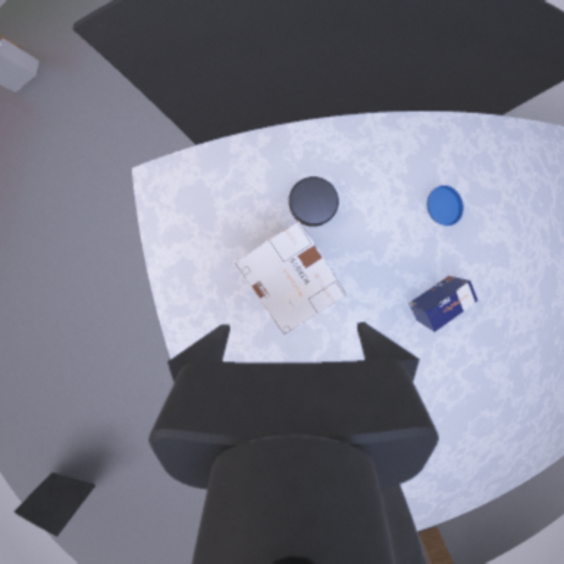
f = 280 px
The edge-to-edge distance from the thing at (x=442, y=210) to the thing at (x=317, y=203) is 6.9 inches.
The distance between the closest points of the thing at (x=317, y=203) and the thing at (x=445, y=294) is 8.5 inches.
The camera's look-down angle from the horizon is 82 deg.
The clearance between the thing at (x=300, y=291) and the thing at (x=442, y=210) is 9.1 inches.
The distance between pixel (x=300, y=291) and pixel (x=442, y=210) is 14.8 inches.
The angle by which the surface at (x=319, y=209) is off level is 0 deg.
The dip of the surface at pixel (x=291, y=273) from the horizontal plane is 0 deg.
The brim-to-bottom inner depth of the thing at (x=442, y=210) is 0.6 inches.
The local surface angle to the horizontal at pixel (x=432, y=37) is 90 deg.
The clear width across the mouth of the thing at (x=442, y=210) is 3.0 inches.
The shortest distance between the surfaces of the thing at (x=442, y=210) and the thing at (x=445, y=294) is 3.8 inches.
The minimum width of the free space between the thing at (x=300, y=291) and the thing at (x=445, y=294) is 6.8 inches.
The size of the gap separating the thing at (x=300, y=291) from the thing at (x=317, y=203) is 0.6 inches.
